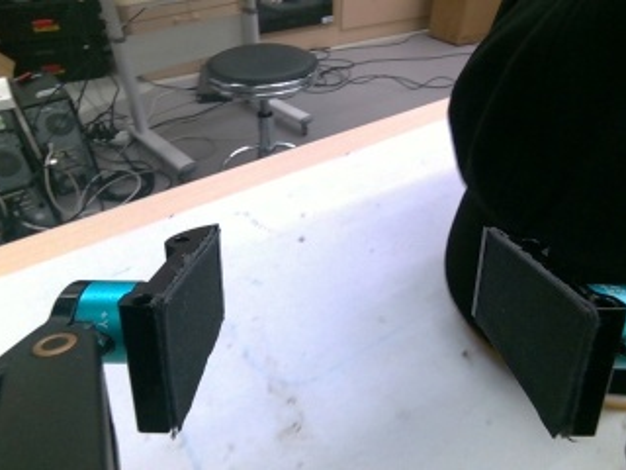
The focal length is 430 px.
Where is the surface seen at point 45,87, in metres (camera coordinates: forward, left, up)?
(1.427, 0.909, 0.503)

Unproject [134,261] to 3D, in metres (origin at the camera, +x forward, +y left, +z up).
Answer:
(0.341, 0.145, -0.021)

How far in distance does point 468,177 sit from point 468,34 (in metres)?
3.09

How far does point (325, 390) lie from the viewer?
0.26 meters

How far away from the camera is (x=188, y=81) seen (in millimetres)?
2353

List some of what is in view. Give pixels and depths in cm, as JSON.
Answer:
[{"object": "cap", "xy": [599, 147], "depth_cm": 16.5}]

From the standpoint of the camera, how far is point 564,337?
0.07 m

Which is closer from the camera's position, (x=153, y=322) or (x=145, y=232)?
(x=153, y=322)

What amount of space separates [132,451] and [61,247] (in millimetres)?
218

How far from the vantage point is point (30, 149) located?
4.134ft

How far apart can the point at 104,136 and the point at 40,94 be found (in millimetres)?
398

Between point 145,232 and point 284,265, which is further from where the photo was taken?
point 145,232

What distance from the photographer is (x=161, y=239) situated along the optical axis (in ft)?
1.19

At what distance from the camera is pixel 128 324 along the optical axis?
7.2 cm

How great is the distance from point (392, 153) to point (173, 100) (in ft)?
6.43

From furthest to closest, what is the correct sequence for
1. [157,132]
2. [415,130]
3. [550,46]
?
[157,132], [415,130], [550,46]

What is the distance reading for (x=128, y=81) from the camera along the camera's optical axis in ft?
5.29

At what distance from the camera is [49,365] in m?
0.06
